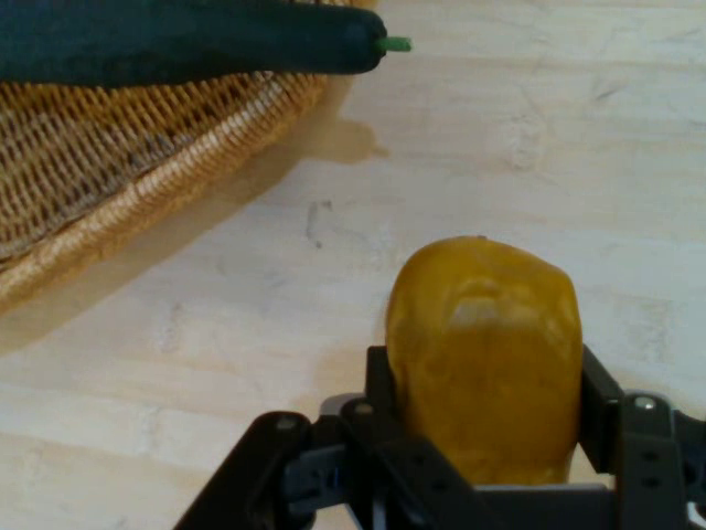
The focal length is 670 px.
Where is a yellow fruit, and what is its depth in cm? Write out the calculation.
Pixel: (484, 360)
Edges: (388, 360), (581, 360)
Span in the image = 581 − 388 = 193 px
True span ≈ 4.5 cm
Depth = focal length × true span ÷ span in the image = 670 × 4.5 ÷ 193 = 15.6 cm
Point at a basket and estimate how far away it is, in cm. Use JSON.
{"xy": [98, 210], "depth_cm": 23.7}
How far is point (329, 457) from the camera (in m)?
0.131
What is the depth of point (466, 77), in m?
0.288
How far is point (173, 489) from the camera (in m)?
0.293
